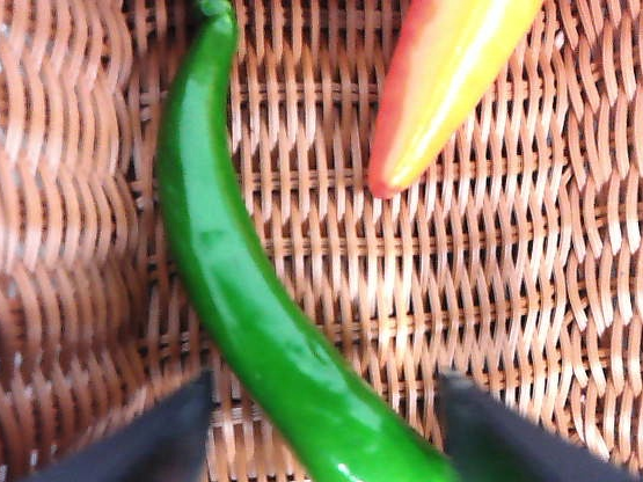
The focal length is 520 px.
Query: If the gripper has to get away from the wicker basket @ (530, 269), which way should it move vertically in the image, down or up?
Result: down
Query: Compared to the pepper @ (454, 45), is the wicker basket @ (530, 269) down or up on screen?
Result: down
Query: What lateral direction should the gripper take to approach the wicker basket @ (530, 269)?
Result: right
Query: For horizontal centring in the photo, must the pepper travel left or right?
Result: left
